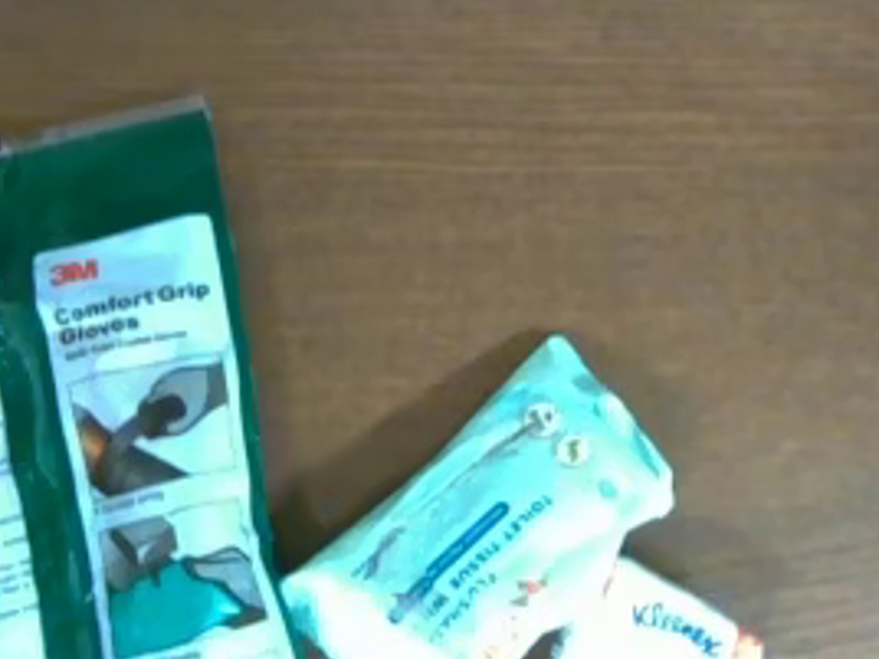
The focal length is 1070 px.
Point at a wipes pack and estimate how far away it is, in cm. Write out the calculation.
Pixel: (470, 565)
Opposite edges: (422, 473), (560, 622)
Apparent size = √((560 − 422)² + (622 − 473)²) = 203 px
True size ≈ 6.1 cm
Depth = focal length × true size ÷ apparent size = 1070 × 6.1 ÷ 203 = 32.2 cm
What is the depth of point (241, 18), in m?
0.399
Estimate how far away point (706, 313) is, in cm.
38.1
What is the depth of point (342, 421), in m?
0.363
